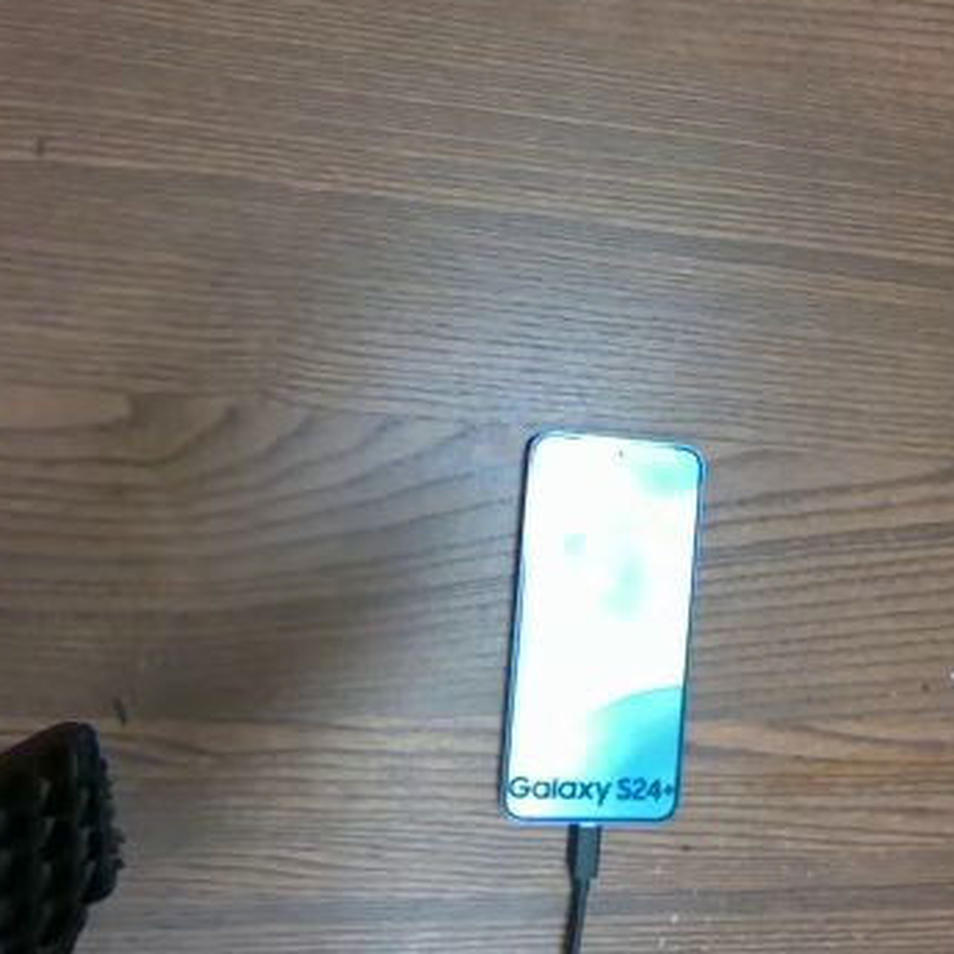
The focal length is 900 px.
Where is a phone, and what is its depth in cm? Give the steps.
Position in the image: (612, 488)
Edges: (589, 819), (617, 439)
Span in the image = sqrt((617 - 589)^2 + (819 - 439)^2) = 381 px
Real span: about 15.7 cm
Distance from the camera = focal length * real span / span in the image = 900 * 15.7 / 381 = 37.1 cm
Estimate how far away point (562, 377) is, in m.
0.382
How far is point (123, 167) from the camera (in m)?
0.348
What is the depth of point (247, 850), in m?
0.347
